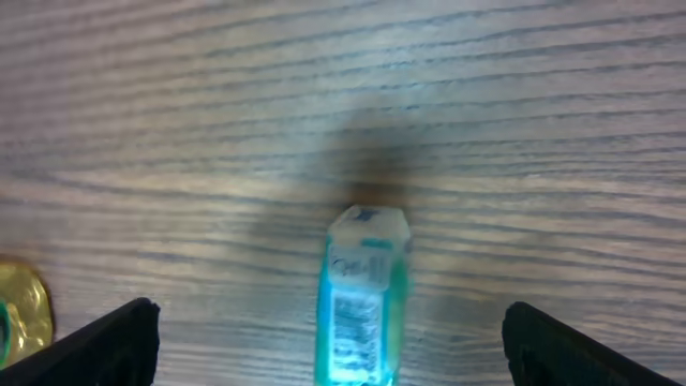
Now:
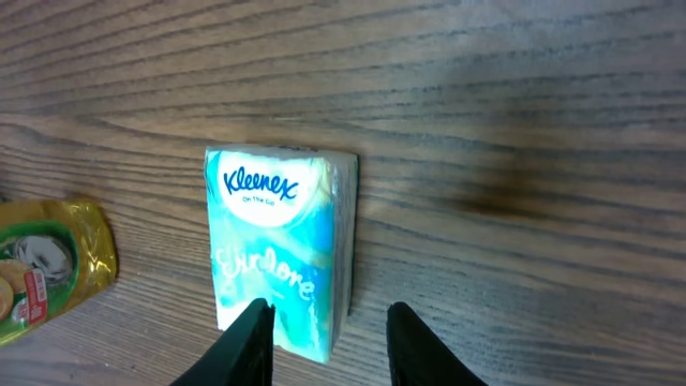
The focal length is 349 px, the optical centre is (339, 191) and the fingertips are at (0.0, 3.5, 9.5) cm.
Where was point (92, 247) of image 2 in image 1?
[22, 315]
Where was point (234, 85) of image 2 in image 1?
[213, 142]
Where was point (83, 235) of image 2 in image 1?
[11, 303]
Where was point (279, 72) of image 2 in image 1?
[260, 132]
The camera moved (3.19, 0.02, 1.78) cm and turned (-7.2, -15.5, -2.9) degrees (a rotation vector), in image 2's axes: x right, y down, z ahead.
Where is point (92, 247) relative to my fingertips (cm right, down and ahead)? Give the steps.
Match in image 1: (22, 315)
Lens distortion: small
With the camera's turn undone = (22, 315) rotated by (7.2, 15.5, 2.9) degrees = (166, 240)
Disparity in x = 166 - 92 = 74 px
Pixels from centre = 166 - 339 = -173 px
Depth = (focal length * move right - pixels from centre * move ahead) / disparity = (349 * 3.19 - (-173) * 1.78) / 74 = (1113.31 - (-307.94)) / 74 = 1421.25 / 74 = 19.2 cm
Right of the camera ~ -13.8 cm
Down from the camera ~ 3.1 cm
From the fingertips = (right, down, depth) - fingertips = (-13.8, 3.1, 19.2) - (0.0, 3.5, 9.5) = (-13.8, -0.4, 9.7) cm
Between the fingers? no
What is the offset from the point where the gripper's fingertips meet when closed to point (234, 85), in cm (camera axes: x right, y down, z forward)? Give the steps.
Match in image 1: (213, 142)
Lens distortion: small
With the camera's turn undone = (213, 142) rotated by (7.2, 15.5, 2.9) degrees = (314, 96)
Disparity in x = 314 - 234 = 80 px
Pixels from centre = 314 - 339 = -25 px
Depth = (focal length * move right - pixels from centre * move ahead) / disparity = (349 * 3.19 - (-25) * 1.78) / 80 = (1113.31 - (-44.5)) / 80 = 1157.81 / 80 = 14.5 cm
Right of the camera = (x - centre x) * depth / focal length = (234 - 339) * 14.5 / 349 = -4.4 cm
Down from the camera = (y - centre y) * depth / focal length = (85 - 191) * 14.5 / 349 = -4.4 cm
From the fingertips = (right, down, depth) - fingertips = (-4.4, -4.4, 14.5) - (0.0, 3.5, 9.5) = (-4.4, -7.9, 5.0) cm
Between the fingers? no
